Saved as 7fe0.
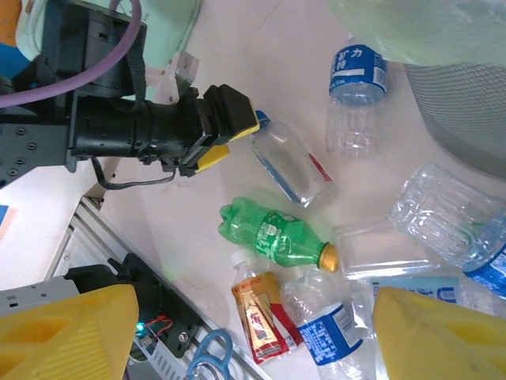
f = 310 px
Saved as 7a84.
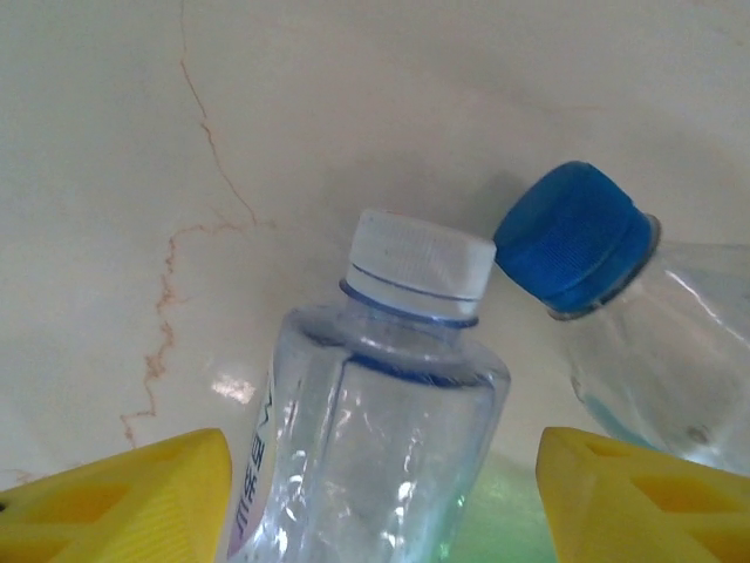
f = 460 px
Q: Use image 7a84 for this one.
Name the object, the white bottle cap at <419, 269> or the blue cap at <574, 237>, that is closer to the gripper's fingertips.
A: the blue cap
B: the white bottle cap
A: B
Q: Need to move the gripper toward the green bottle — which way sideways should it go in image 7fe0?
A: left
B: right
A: B
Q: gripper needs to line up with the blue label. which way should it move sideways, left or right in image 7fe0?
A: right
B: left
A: A
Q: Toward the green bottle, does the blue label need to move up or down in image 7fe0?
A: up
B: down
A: A
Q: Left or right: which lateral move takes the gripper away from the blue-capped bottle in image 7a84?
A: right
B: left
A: B
